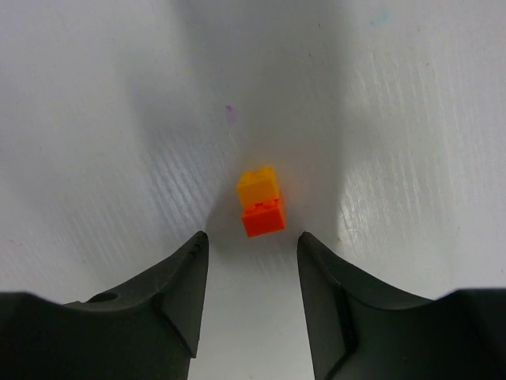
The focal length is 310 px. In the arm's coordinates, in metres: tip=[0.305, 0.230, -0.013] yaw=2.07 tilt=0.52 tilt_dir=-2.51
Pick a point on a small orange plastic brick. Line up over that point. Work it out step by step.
Small orange plastic brick: at (264, 218)
Where the gripper would land: (253, 236)
Offset right in the image ≈ 0.007 m
Offset up in the image ≈ 0.020 m
Image right, in the arm's axes = (cos(yaw), sin(yaw)) = (cos(2.07), sin(2.07)) = (-0.479, 0.878)
Image up, in the arm's axes = (-sin(yaw), cos(yaw)) = (-0.878, -0.479)
Move = offset right × image right + offset up × image up = 0.007 × (-0.479, 0.878) + 0.020 × (-0.878, -0.479) = (-0.021, -0.003) m
Target = tip + move = (0.305, 0.230) + (-0.021, -0.003) = (0.284, 0.227) m
Distance to move = √((-0.021)² + (-0.003)²) = 0.021 m
Already lined up (within 0.02 m)? 0.021 ≥ 0.02, so no
